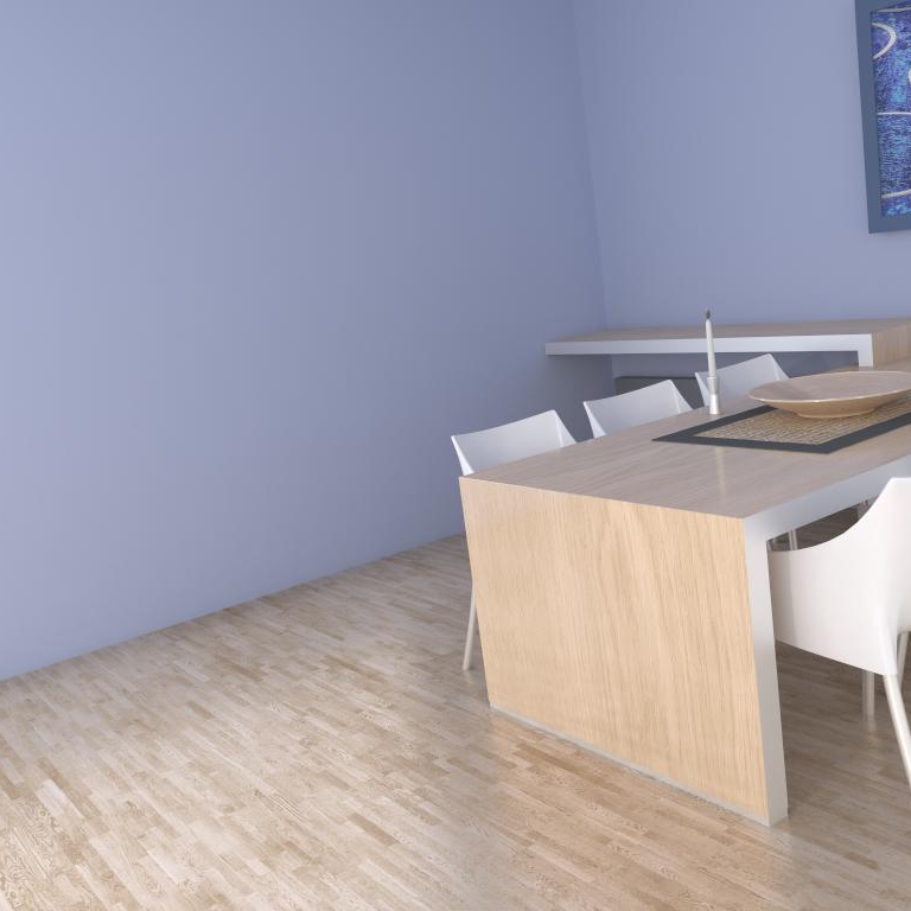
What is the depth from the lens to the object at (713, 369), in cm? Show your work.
Edges: (709, 310), (714, 415)
Physical size across the view ~ 34.4 cm
Apparent size = sqrt((714 - 709)**2 + (415 - 310)**2) = 105 px
Focal length ~ 1050 px
Distance = focal length * physical size / apparent size = 1050 * 34.4 / 105 = 344.0 cm
